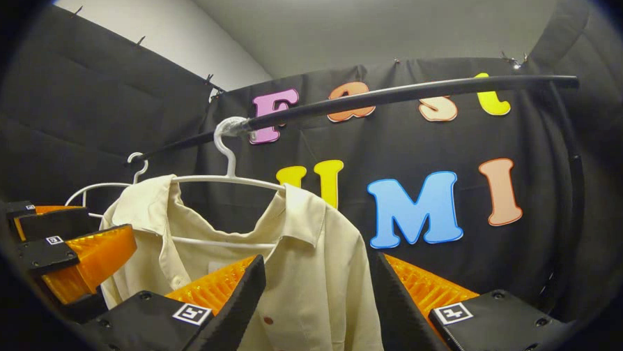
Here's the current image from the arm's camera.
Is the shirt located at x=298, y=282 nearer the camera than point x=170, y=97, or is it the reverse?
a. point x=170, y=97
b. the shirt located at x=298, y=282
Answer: b
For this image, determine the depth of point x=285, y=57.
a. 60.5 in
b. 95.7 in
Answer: b
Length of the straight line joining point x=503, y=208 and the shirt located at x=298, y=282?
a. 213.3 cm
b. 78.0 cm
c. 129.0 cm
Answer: b
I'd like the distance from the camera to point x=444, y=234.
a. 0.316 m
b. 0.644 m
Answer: b
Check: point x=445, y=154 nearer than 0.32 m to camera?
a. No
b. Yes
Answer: a
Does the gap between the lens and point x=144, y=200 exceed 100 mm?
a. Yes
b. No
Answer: a
